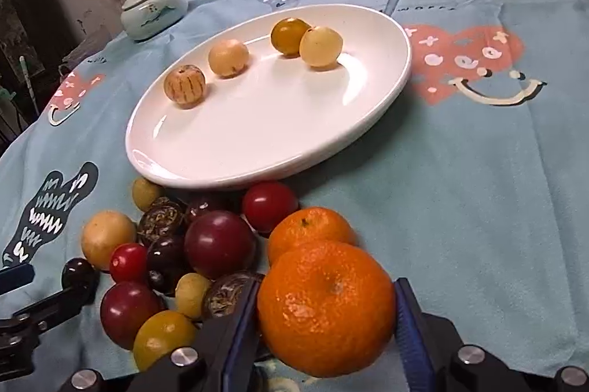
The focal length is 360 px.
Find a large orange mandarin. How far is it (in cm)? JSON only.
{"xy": [326, 299], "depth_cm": 10.3}
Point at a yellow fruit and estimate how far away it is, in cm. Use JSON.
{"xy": [168, 331], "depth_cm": 15.2}
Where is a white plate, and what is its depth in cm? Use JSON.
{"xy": [277, 119], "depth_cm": 27.6}
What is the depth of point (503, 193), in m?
0.190
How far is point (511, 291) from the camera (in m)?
0.154
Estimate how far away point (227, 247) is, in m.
0.178
